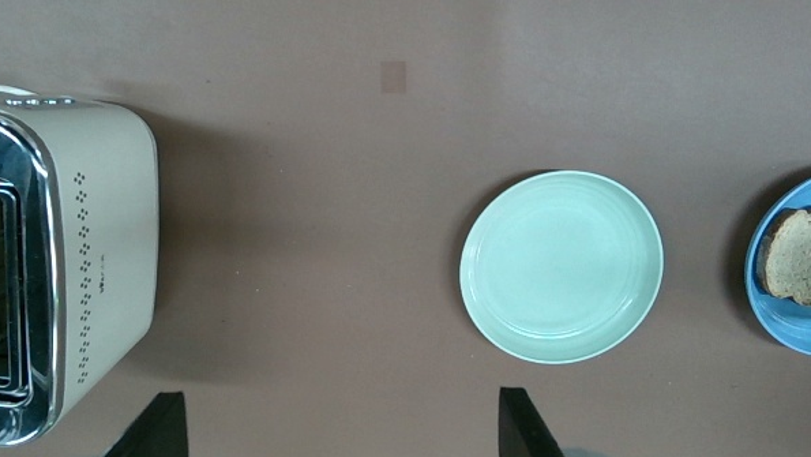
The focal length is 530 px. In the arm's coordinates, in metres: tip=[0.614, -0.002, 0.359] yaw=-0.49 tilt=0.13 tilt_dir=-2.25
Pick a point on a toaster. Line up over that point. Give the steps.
Toaster: at (49, 227)
Going straight down, the gripper lands at: (377, 184)
Offset right in the image ~ -0.214 m
Offset up in the image ~ 0.010 m (as if seen from straight overhead; perspective puts the point's pixel below the landing spot)
Image right, in the arm's axes = (cos(yaw), sin(yaw)) = (cos(-0.49), sin(-0.49)) = (0.882, -0.471)
Image up, in the arm's axes = (-sin(yaw), cos(yaw)) = (0.471, 0.882)
Move = offset right * image right + offset up * image up = -0.214 * (0.882, -0.471) + 0.010 * (0.471, 0.882) = (-0.184, 0.110) m
New position = tip + move = (0.614, -0.002) + (-0.184, 0.110) = (0.430, 0.108) m
Distance to move = sqrt((-0.184)**2 + 0.110**2) = 0.214 m
Already lined up (within 0.02 m)? 0.214 >= 0.02, so no
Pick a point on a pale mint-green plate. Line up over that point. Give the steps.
Pale mint-green plate: at (560, 263)
Going straight down, the gripper lands at: (377, 184)
Offset right in the image ~ 0.183 m
Offset up in the image ~ -0.084 m
Image right, in the arm's axes = (cos(yaw), sin(yaw)) = (cos(-0.49), sin(-0.49)) = (0.882, -0.471)
Image up, in the arm's axes = (-sin(yaw), cos(yaw)) = (0.471, 0.882)
Move = offset right * image right + offset up * image up = 0.183 * (0.882, -0.471) + (-0.084) * (0.471, 0.882) = (0.122, -0.160) m
New position = tip + move = (0.614, -0.002) + (0.122, -0.160) = (0.736, -0.162) m
Distance to move = sqrt(0.122**2 + (-0.160)**2) = 0.201 m
Already lined up (within 0.02 m)? 0.201 >= 0.02, so no
